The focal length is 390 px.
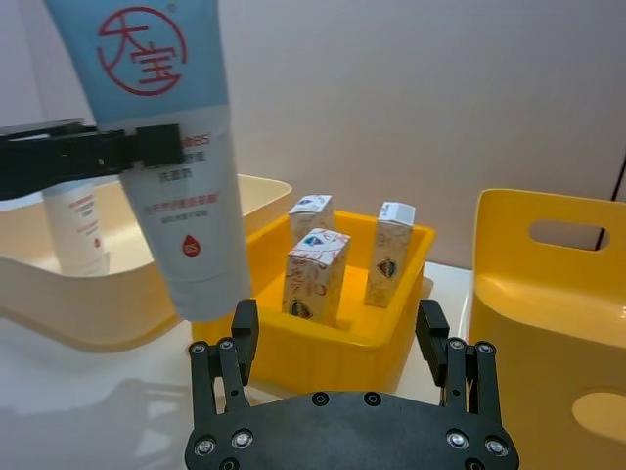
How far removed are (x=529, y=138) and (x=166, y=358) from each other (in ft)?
1.451

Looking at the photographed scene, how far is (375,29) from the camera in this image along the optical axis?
0.461 metres

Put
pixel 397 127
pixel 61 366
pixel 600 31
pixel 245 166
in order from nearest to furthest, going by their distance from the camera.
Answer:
pixel 61 366 → pixel 600 31 → pixel 397 127 → pixel 245 166

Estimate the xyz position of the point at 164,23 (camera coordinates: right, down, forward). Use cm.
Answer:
(-5.9, -8.3, 15.0)

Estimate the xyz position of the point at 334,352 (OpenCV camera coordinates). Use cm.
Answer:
(1.3, 8.1, 26.3)

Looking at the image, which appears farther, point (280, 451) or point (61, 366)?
point (61, 366)

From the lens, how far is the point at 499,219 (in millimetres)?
451

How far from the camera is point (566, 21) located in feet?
1.254

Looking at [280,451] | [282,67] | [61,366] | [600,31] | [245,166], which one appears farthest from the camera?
[245,166]

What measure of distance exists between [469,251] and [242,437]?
452mm

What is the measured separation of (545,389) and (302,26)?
0.479 meters

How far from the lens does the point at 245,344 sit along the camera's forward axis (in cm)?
15.3

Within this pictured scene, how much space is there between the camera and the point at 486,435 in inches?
4.33

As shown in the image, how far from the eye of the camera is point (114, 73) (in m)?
0.153

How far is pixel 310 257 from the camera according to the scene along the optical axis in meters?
0.294

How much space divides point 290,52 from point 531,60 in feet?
0.956

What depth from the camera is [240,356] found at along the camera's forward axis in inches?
5.84

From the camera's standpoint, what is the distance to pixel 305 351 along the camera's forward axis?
27.5 centimetres

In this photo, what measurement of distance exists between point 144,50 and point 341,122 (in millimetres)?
391

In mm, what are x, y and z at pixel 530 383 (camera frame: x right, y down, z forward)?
(118, 81, 208)

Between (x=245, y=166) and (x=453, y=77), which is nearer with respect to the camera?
(x=453, y=77)

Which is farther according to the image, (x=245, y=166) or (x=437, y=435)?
(x=245, y=166)

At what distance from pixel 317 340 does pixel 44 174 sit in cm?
18.0
